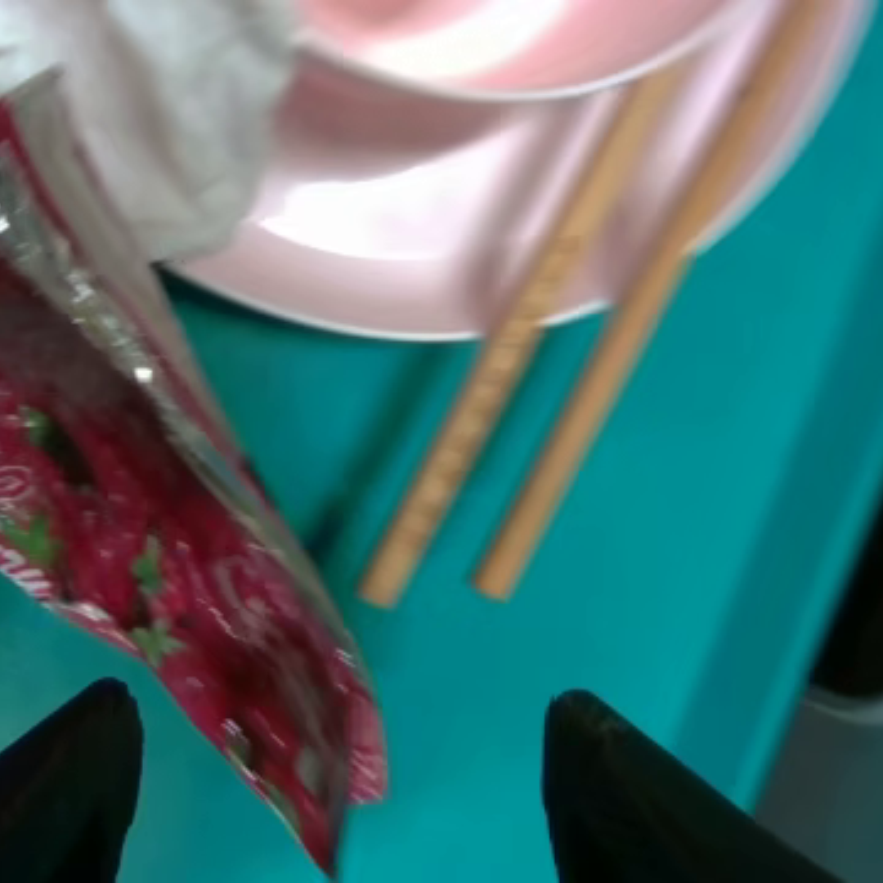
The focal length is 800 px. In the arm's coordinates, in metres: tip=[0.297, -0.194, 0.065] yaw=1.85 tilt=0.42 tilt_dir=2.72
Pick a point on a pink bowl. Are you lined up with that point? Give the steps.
Pink bowl: pixel (472, 50)
Going straight down, the gripper lands at: (287, 639)
Offset right in the picture ≈ 0.045 m
Offset up in the picture ≈ 0.102 m
Picture right, in the arm's axes = (cos(yaw), sin(yaw)) = (cos(1.85), sin(1.85)) = (-0.276, 0.961)
Picture up, in the arm's axes = (-sin(yaw), cos(yaw)) = (-0.961, -0.276)
Move = offset right × picture right + offset up × picture up = 0.045 × (-0.276, 0.961) + 0.102 × (-0.961, -0.276) = (-0.110, 0.015) m
Goal = tip + move = (0.297, -0.194) + (-0.110, 0.015) = (0.187, -0.179) m
Distance to move = √((-0.110)² + 0.015²) = 0.111 m
Lined up (within 0.02 m)? 0.111 ≥ 0.02, so no
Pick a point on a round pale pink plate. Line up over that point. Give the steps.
Round pale pink plate: pixel (418, 182)
Going straight down, the gripper lands at: (287, 639)
Offset right in the picture ≈ 0.033 m
Offset up in the picture ≈ 0.076 m
Picture right, in the arm's axes = (cos(yaw), sin(yaw)) = (cos(1.85), sin(1.85)) = (-0.276, 0.961)
Picture up, in the arm's axes = (-sin(yaw), cos(yaw)) = (-0.961, -0.276)
Move = offset right × picture right + offset up × picture up = 0.033 × (-0.276, 0.961) + 0.076 × (-0.961, -0.276) = (-0.082, 0.011) m
Goal = tip + move = (0.297, -0.194) + (-0.082, 0.011) = (0.215, -0.183) m
Distance to move = √((-0.082)² + 0.011²) = 0.083 m
Lined up to begin with (within 0.02 m)? 0.083 ≥ 0.02, so no
